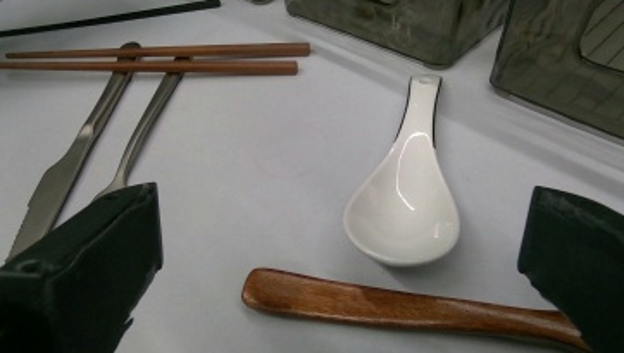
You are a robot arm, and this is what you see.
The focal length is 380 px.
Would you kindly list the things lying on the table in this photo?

There is a white spoon, a pair of chopsticks, a metal knife, another metal utensil, a brown wooden handle and some dark translucent containers.

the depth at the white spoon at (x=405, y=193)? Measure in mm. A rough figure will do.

Approx. 155mm

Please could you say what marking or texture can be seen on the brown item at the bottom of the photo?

A glossy wood grain

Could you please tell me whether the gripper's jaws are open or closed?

The gripper's jaws are open, with a wide gap between them.

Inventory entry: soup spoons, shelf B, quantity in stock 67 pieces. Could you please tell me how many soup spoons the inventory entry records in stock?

The inventory entry records 67 pieces in stock.

